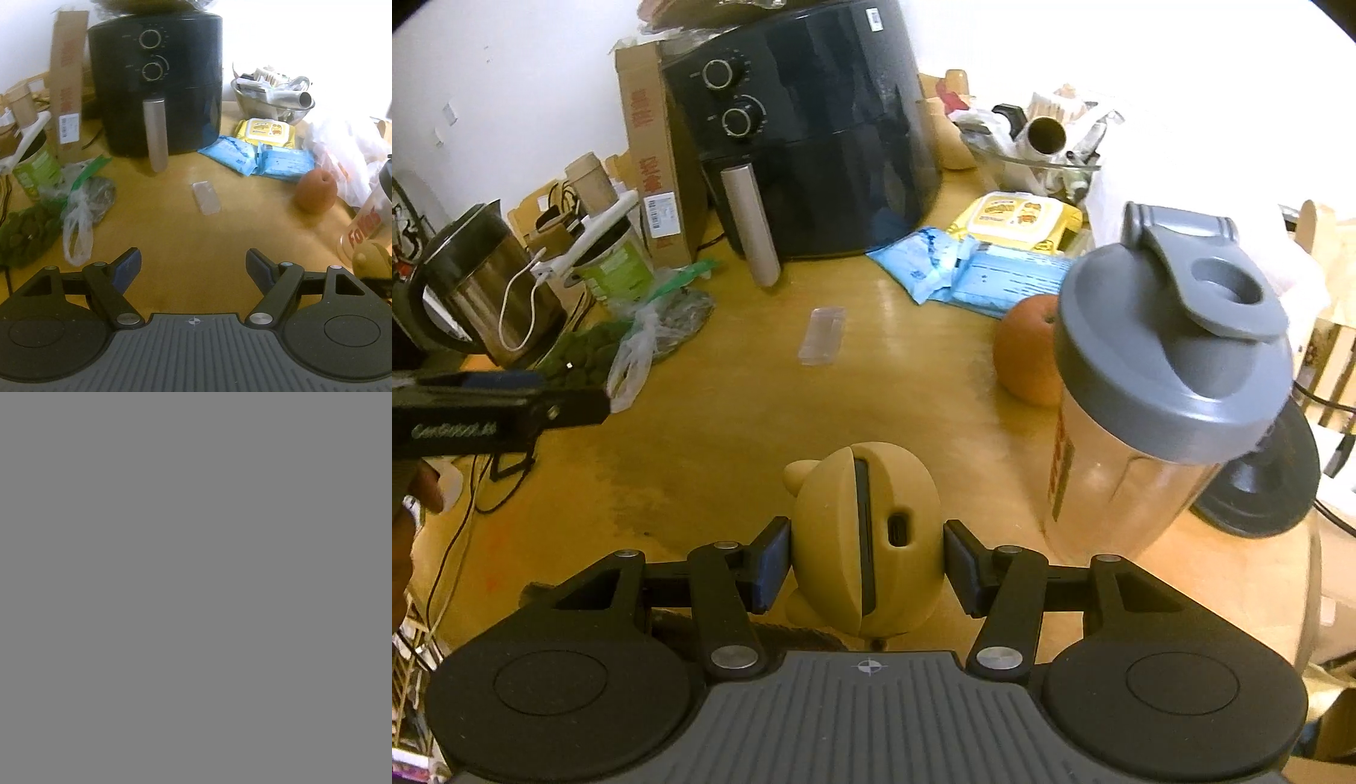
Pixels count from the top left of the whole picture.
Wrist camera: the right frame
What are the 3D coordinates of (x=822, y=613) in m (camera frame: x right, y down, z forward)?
(-0.014, 0.056, 0.123)

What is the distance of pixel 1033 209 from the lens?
0.385 m

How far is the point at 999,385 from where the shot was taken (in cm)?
33.2

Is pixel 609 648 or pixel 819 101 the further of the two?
pixel 819 101

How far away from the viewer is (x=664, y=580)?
0.085 m

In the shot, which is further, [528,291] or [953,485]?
[528,291]

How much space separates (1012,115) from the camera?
42.0cm

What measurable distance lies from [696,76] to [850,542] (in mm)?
438

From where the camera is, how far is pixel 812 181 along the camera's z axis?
40.1cm

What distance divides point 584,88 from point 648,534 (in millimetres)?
1081

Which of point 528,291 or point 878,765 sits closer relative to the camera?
point 878,765

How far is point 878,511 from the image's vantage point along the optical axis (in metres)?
0.125

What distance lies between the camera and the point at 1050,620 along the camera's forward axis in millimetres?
218

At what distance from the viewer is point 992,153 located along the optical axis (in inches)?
14.96

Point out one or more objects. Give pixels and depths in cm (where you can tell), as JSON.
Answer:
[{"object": "kettle", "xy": [483, 284]}, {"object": "wooden table", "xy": [693, 483], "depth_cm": 34.2}, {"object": "rounded yellow case", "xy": [839, 513], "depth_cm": 12.2}, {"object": "orange", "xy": [1027, 350], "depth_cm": 28.0}, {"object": "clear shaker bottle", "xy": [1170, 387]}]

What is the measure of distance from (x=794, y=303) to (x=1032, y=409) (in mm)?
265

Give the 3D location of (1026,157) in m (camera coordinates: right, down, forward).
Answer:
(0.148, -0.249, 0.356)

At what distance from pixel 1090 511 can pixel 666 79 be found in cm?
52.8
